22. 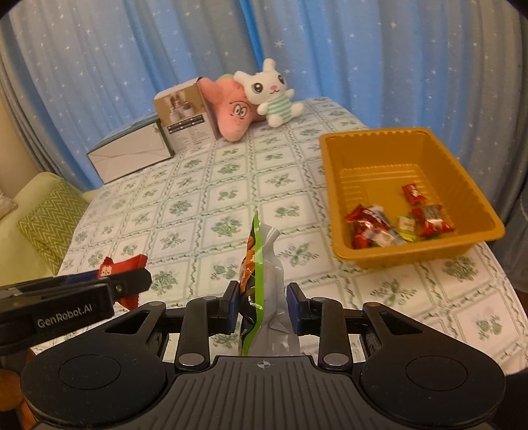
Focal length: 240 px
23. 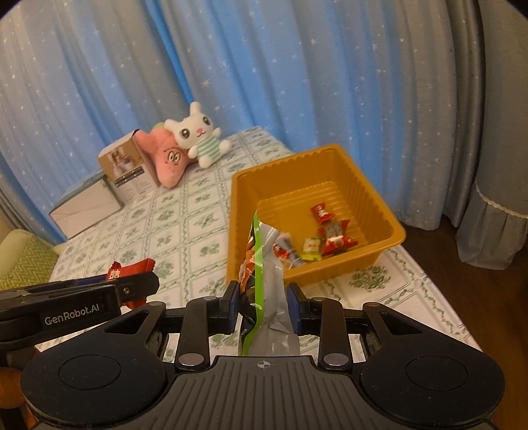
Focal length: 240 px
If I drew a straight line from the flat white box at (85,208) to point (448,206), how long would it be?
approx 165.4 centimetres
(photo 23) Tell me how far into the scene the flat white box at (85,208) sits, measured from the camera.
About 64.6 centimetres from the camera.
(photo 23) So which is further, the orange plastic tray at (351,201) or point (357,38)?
It's point (357,38).
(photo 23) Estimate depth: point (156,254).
About 46.9 centimetres.
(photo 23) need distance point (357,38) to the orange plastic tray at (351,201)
That's roughly 72.3 centimetres.
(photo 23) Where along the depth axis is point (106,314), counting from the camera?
Its depth is about 11.0 centimetres.
